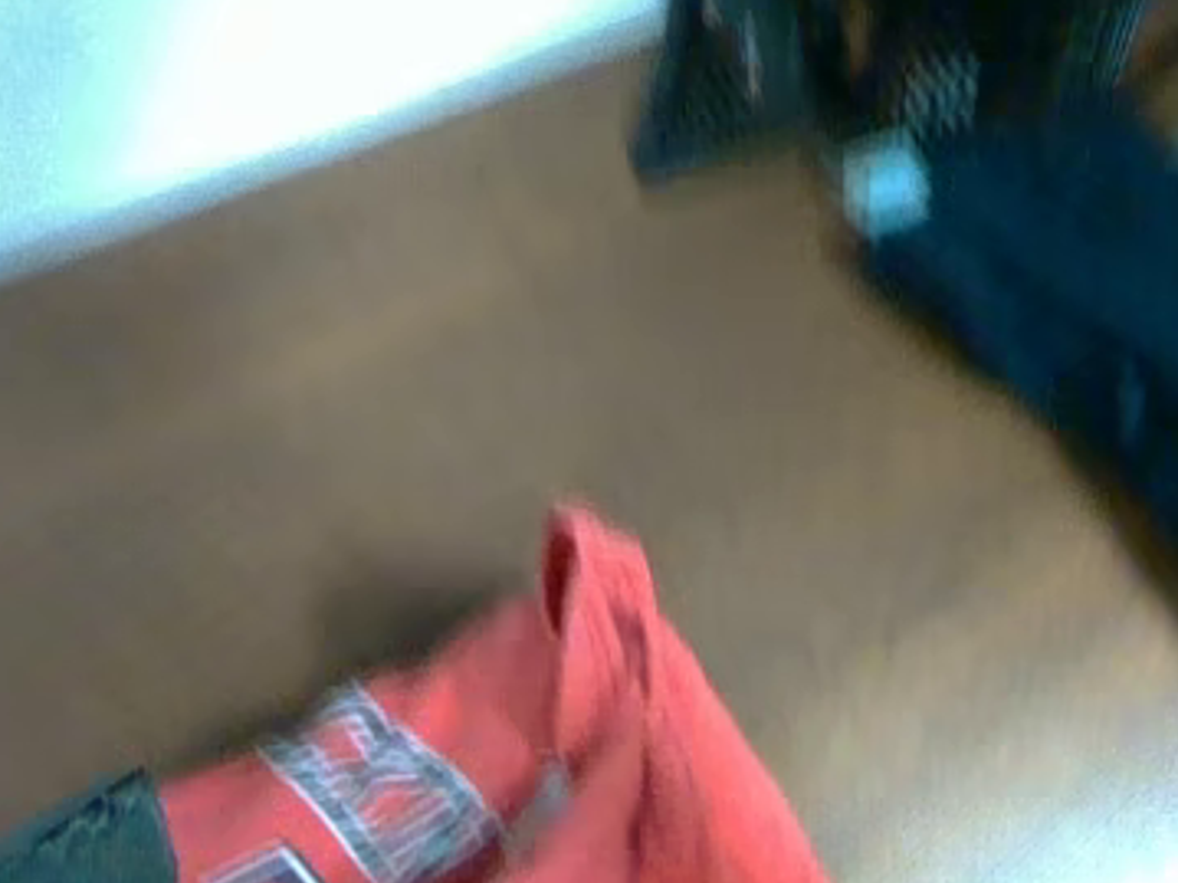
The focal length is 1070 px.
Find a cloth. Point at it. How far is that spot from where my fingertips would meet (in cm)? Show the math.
Where the fingertips would meet: at (685, 821), depth: about 9.5 cm
Cloth: at (506, 855), depth: about 36.2 cm
Forward = object depth - fingertip depth = 36.2 - 9.5 = 26.7 cm
Right of the fingertips: about -6.4 cm
Down from the fingertips: about 10.6 cm
Total distance = sqrt(forward^2 + right^2 + down^2) = sqrt(26.7^2 + (-6.4)^2 + 10.6^2) = 29.4 cm
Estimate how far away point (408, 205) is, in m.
0.61
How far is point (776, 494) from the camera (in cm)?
55.0
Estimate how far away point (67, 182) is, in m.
0.52
